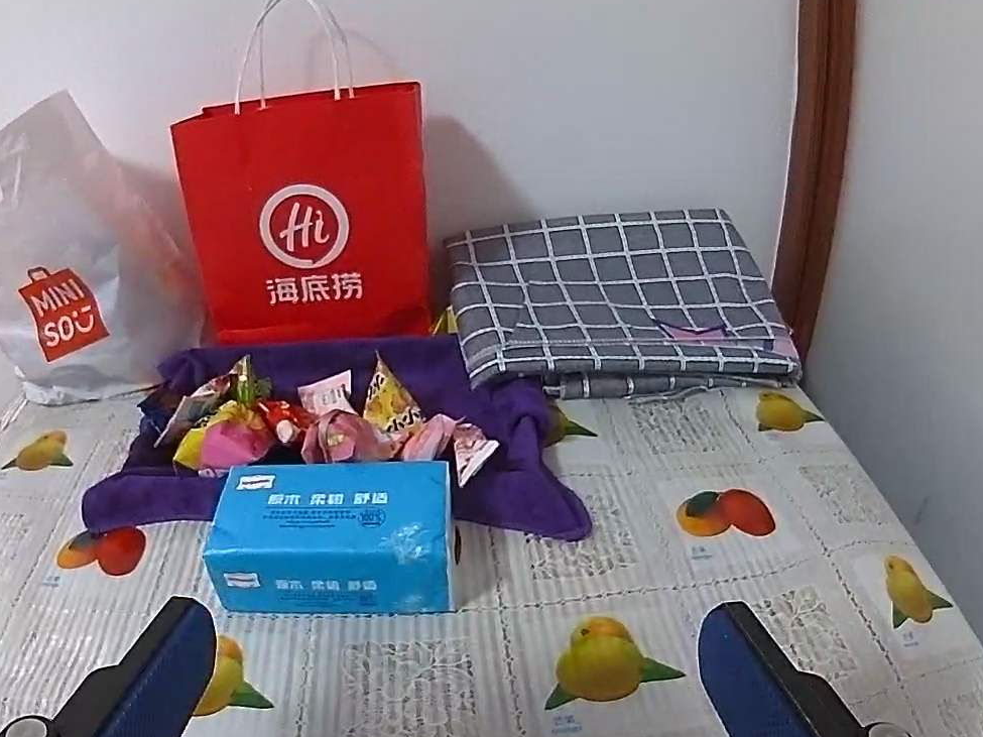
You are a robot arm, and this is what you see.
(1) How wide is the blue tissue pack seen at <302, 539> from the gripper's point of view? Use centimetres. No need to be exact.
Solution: 10 cm
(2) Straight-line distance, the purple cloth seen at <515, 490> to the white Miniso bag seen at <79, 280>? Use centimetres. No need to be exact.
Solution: 46 cm
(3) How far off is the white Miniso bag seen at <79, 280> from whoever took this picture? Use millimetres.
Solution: 515 mm
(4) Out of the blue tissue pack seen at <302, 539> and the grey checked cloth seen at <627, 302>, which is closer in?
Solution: the blue tissue pack
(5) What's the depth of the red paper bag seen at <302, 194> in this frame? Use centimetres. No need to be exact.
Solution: 53 cm
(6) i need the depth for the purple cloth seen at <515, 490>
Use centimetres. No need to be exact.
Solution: 44 cm
